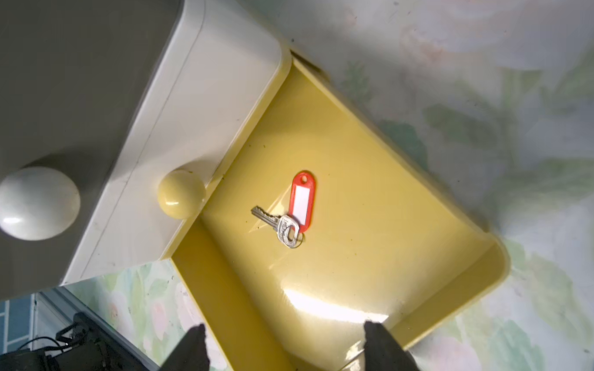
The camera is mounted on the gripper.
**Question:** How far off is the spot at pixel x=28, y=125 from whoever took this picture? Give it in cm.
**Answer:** That's 10.5 cm.

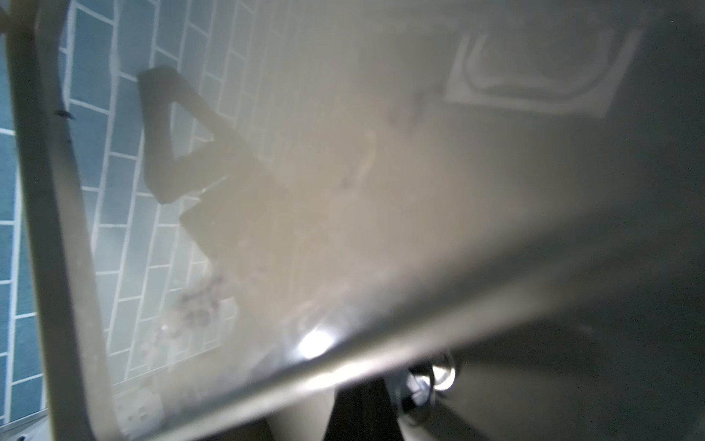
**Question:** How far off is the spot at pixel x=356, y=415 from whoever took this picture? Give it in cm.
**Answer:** That's 6.7 cm.

